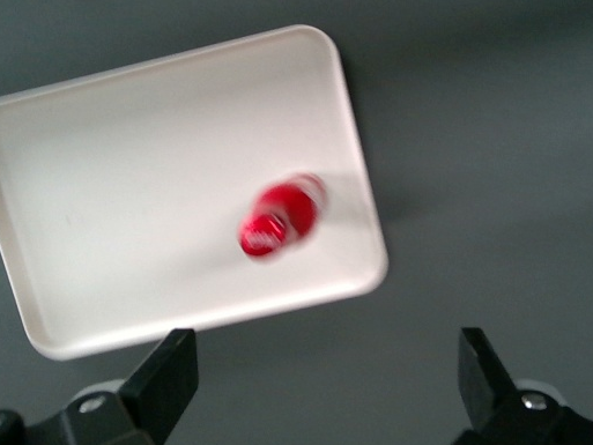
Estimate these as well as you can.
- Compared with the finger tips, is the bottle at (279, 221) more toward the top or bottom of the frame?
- Top
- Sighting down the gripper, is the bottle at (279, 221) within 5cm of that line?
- Yep
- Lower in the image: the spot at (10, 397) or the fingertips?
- The spot at (10, 397)
